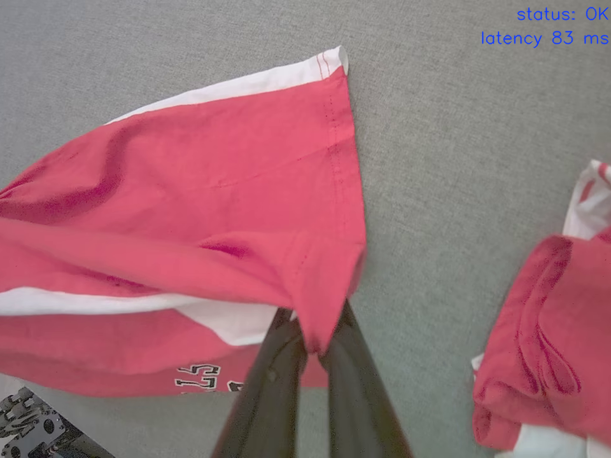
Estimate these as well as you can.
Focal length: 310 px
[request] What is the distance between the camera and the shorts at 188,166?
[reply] Around 235 millimetres.
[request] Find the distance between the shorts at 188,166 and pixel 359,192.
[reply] Around 127 millimetres.
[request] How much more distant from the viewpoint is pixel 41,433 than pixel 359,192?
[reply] Around 303 millimetres.
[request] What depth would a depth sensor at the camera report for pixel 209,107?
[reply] Around 238 millimetres.
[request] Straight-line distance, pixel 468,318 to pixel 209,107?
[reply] Around 226 millimetres.
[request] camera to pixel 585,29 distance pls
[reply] Around 200 millimetres.
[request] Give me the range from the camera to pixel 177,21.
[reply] Around 271 millimetres.
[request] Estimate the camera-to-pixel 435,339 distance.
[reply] Around 183 millimetres.
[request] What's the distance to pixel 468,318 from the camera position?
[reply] Around 179 millimetres.
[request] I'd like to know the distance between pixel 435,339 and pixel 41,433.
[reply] Around 695 millimetres.
